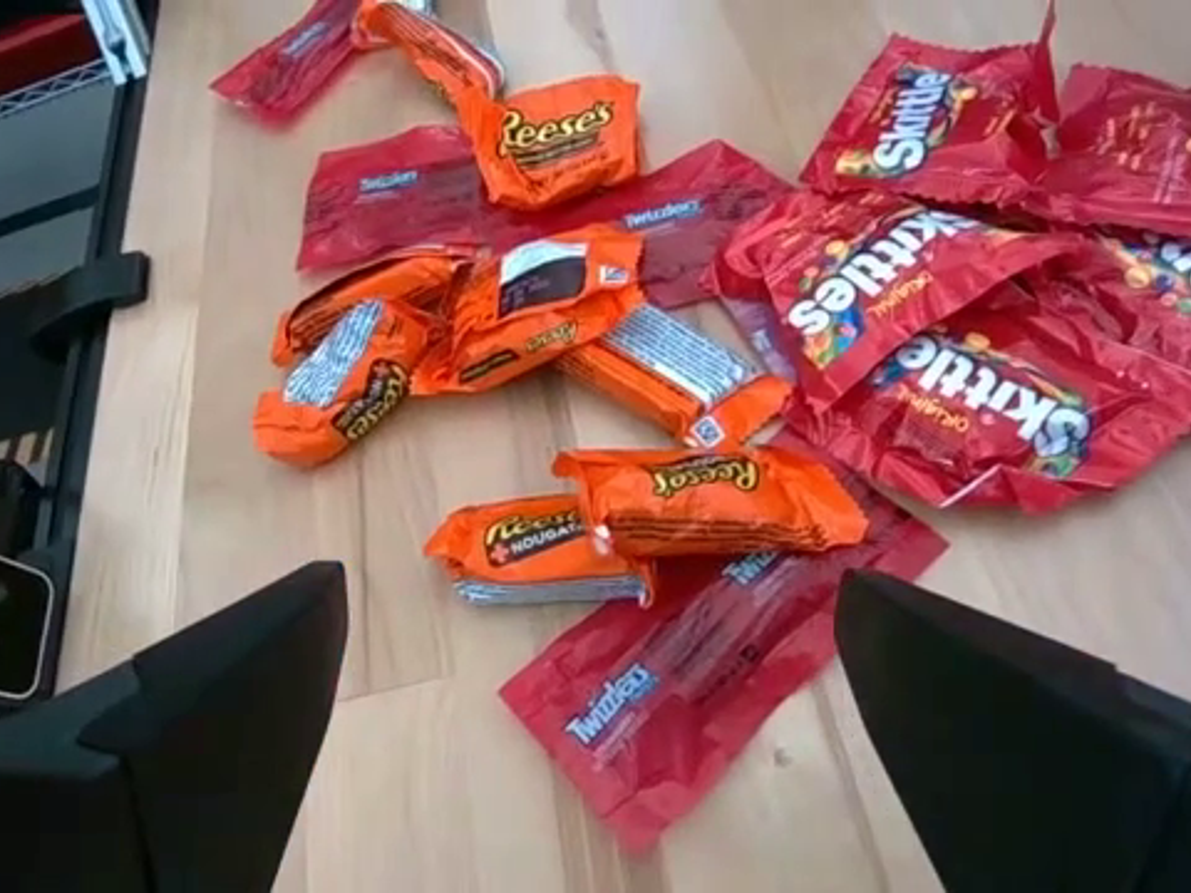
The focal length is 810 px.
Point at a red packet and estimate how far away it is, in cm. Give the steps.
Position in the image: (646, 695)
Edges: (566, 775), (881, 497)
Size in the image = sqrt((881 - 566)**2 + (775 - 497)**2) = 420 px
Real size ~ 10.9 cm
Depth = focal length * real size / size in the image = 810 * 10.9 / 420 = 21.0 cm
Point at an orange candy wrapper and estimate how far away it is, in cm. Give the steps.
Position in the image: (673, 499)
Edges: (585, 505), (853, 498)
Size in the image = sqrt((853 - 585)**2 + (505 - 498)**2) = 268 px
Real size ~ 7.2 cm
Depth = focal length * real size / size in the image = 810 * 7.2 / 268 = 21.8 cm
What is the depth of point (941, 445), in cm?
20.3
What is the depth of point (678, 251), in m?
0.263
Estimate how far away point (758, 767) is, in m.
0.193
